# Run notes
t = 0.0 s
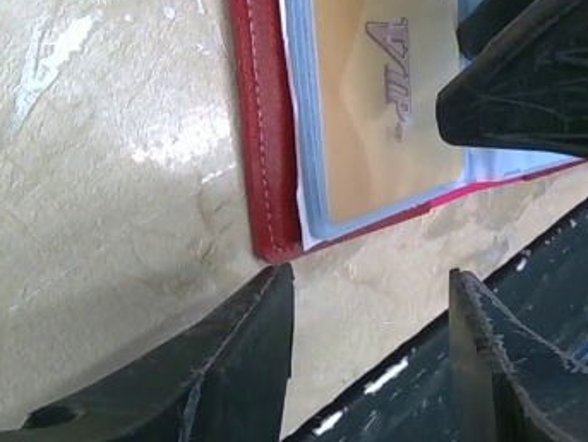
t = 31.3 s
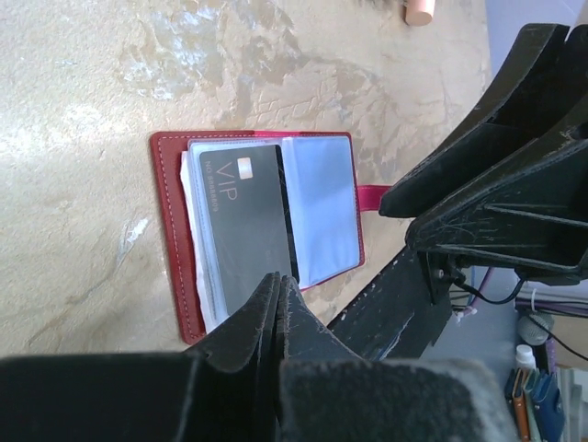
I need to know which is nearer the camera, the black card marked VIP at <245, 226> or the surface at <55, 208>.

the surface at <55, 208>

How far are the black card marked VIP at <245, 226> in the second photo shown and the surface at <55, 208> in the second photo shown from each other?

8.5 centimetres

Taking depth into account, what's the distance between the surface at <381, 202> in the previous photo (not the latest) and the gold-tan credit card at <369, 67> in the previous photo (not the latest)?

3.8 centimetres

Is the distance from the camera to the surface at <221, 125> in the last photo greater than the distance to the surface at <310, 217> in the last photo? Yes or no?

no

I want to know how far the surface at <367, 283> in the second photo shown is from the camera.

30.3 centimetres

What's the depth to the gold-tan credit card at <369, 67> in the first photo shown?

17.4 centimetres

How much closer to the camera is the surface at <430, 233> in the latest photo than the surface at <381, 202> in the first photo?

3.0 centimetres

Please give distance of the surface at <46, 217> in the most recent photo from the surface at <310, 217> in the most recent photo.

14.0 centimetres

